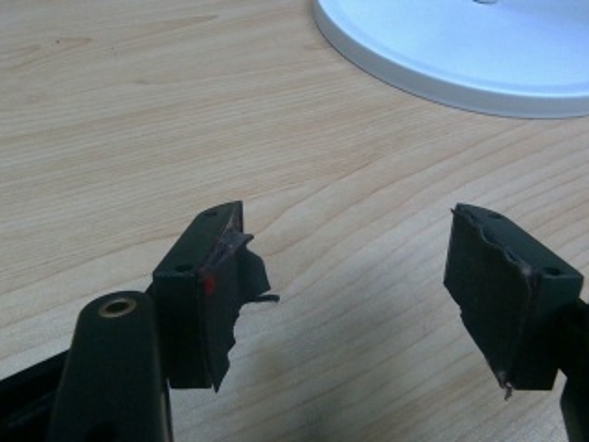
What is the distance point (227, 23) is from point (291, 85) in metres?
0.072

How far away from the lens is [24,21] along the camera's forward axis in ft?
0.780

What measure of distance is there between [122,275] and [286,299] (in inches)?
2.23

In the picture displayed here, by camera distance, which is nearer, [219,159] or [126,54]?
[219,159]

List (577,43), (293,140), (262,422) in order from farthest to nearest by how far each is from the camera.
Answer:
(577,43) > (293,140) > (262,422)

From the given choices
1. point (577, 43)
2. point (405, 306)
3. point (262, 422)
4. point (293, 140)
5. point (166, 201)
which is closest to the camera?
point (262, 422)

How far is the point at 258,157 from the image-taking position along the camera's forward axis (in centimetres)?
17.2

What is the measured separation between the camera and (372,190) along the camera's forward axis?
0.526ft

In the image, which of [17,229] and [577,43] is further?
[577,43]

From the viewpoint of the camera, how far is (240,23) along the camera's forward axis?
23.8 centimetres

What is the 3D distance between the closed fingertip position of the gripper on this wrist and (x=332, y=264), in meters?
0.032

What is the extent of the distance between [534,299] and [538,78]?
0.544ft

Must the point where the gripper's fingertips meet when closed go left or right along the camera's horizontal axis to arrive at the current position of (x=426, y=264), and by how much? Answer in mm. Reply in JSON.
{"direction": "right", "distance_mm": 32}

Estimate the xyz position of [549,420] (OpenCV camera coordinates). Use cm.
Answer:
(7.3, 5.7, 11.0)

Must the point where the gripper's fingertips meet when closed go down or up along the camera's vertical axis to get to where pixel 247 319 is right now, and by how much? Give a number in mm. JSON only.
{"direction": "down", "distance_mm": 29}

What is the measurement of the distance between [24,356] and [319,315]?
0.089 meters

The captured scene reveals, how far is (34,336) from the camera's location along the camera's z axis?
126 mm

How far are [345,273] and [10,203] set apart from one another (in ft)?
0.427

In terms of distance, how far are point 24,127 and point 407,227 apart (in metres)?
0.172

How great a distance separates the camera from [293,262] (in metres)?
0.141

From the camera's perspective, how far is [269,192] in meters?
0.160

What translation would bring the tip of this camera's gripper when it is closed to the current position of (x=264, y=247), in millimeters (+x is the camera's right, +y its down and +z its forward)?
(-25, 8, 34)

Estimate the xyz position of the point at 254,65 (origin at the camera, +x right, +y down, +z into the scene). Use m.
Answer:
(-0.021, -0.082, 0.212)

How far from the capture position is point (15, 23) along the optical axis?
23.6 centimetres

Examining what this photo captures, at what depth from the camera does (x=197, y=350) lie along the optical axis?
0.237 feet

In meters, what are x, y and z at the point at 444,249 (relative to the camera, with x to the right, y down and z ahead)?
(0.055, 0.010, 0.144)

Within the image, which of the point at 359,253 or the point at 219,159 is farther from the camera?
the point at 219,159
